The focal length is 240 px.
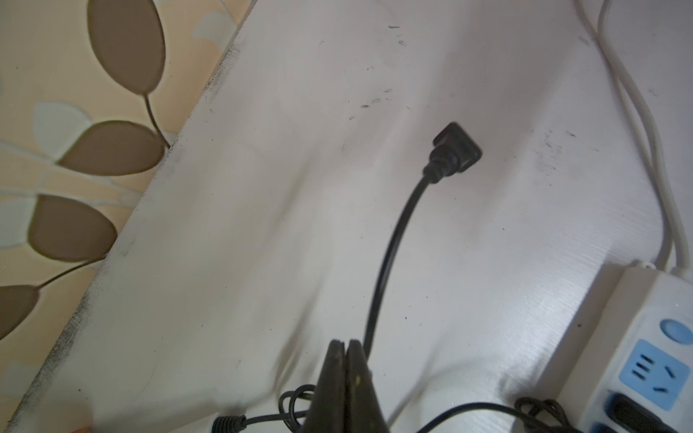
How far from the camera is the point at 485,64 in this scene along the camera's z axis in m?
0.26

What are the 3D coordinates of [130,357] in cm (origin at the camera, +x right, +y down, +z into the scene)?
(-25.7, 16.0, 29.0)

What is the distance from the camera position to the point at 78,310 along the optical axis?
31.5 centimetres

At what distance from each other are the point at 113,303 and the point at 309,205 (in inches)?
11.07

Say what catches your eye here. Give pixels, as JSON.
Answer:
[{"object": "thin black cord", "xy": [395, 243]}]

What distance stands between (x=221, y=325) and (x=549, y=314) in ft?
1.08

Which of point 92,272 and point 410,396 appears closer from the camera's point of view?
point 410,396

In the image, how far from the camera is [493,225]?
23.6 cm

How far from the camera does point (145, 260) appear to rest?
30.6cm

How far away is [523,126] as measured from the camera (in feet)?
0.80

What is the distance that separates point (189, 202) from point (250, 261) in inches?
4.47

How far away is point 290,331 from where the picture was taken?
0.26 metres

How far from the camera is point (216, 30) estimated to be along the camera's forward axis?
0.32 m

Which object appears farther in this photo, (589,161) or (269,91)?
(269,91)

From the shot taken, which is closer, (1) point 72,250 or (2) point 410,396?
(2) point 410,396

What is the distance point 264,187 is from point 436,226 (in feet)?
0.65

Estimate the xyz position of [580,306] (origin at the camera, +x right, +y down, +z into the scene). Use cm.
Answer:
(20.9, 7.6, 21.3)

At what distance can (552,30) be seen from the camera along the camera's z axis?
0.25 m
